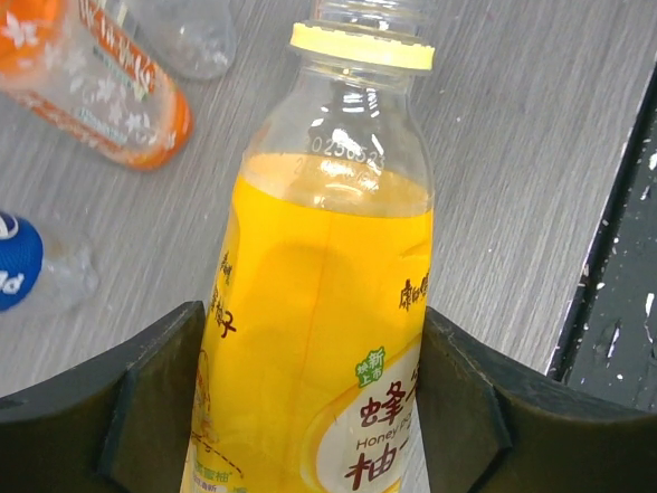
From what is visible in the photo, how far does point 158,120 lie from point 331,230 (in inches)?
10.17

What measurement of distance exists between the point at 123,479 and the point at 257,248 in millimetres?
48

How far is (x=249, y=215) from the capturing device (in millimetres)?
101

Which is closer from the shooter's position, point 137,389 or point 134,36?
point 137,389

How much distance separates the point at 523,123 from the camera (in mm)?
330

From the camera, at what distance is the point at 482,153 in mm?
330

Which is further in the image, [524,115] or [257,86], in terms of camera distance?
[257,86]

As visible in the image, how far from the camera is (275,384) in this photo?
10.6cm

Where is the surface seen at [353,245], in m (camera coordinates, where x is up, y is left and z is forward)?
(0.000, -0.005, 0.099)

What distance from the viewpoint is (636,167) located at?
0.32m

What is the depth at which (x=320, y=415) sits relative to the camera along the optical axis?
110mm

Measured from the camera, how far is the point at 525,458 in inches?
2.55

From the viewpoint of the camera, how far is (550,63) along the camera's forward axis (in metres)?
0.34

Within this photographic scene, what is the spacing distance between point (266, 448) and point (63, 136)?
0.35 m

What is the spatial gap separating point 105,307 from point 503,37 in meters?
0.34

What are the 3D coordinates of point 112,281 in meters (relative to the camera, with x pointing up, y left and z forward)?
(-0.026, 0.159, 0.349)

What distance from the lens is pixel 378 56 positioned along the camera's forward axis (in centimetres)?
9.2

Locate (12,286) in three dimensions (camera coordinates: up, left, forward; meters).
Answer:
(-0.023, 0.184, 0.272)

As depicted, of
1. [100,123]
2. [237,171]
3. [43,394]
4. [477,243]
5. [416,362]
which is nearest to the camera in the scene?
[43,394]

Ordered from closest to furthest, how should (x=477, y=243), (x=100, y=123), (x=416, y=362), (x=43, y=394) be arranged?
(x=43, y=394) < (x=416, y=362) < (x=100, y=123) < (x=477, y=243)

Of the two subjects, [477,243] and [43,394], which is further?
[477,243]

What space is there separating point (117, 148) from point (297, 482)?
0.25 meters

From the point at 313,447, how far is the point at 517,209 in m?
0.26
